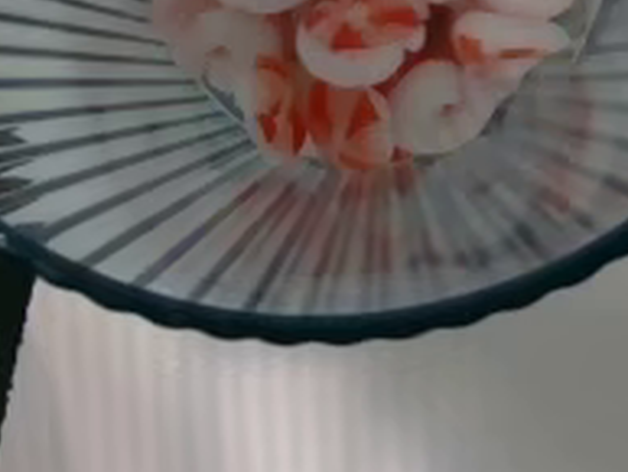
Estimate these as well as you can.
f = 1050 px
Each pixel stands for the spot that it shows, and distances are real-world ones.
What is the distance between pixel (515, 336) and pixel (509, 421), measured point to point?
About 16 mm, straight-line.
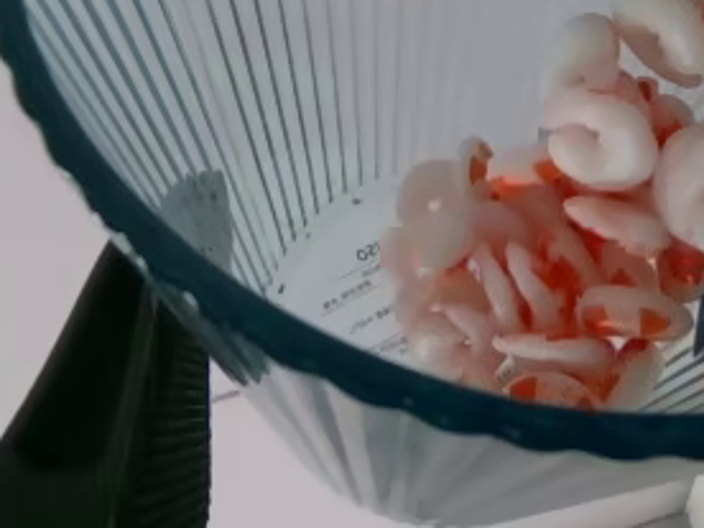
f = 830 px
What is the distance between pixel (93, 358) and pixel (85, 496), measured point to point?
About 16 mm, straight-line.
